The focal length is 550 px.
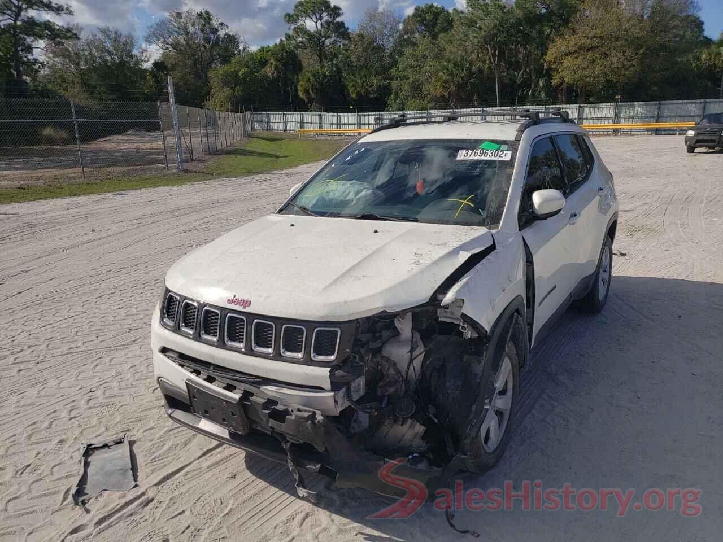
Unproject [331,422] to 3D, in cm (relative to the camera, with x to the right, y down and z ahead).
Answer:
(-14, 71, 256)

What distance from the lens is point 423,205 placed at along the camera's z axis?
3766mm

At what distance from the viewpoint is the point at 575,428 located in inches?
143

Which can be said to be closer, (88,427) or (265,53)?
(88,427)

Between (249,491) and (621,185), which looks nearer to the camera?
(249,491)

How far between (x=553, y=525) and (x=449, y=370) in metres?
0.98

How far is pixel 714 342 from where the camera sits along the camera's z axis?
16.0ft

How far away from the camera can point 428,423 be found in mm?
2732

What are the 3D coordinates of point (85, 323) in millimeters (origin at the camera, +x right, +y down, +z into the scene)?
(-2760, 527, 5449)

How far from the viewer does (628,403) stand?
13.0 feet

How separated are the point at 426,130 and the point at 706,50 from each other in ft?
188

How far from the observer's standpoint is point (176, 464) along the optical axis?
3342mm

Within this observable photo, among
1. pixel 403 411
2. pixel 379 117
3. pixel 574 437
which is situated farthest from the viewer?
pixel 379 117

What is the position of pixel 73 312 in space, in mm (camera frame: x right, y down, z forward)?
(-3039, 438, 5754)

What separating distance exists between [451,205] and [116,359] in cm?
313

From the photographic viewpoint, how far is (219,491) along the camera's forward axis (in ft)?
10.2

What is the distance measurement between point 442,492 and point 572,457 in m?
0.90

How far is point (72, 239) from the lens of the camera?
9.06 m

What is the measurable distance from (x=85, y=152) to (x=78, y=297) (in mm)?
22999

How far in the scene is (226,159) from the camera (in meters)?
24.4

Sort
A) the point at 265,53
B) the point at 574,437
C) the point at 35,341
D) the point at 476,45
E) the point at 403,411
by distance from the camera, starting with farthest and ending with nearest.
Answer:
the point at 265,53
the point at 476,45
the point at 35,341
the point at 574,437
the point at 403,411

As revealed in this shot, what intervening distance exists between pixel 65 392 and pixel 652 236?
8597mm

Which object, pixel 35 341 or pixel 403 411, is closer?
pixel 403 411
